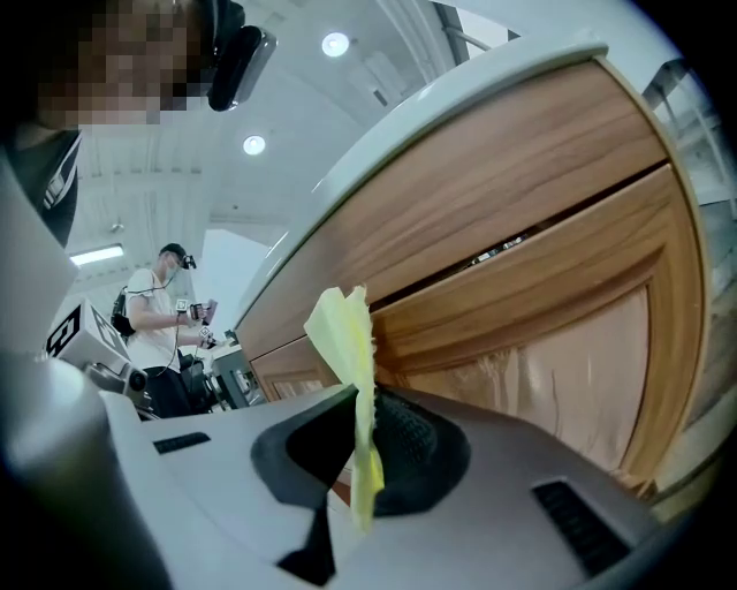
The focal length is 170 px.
### Estimate the real-world distance between pixel 367,406 and pixel 419,193. Round it.
12 cm

### From where this photo was taken, how far away is pixel 445,222? Round it.
8 cm

### the depth at pixel 355,194? Round it.
10 cm

### how far away is pixel 367,406 from the camera in this shot
Round it.
9 cm

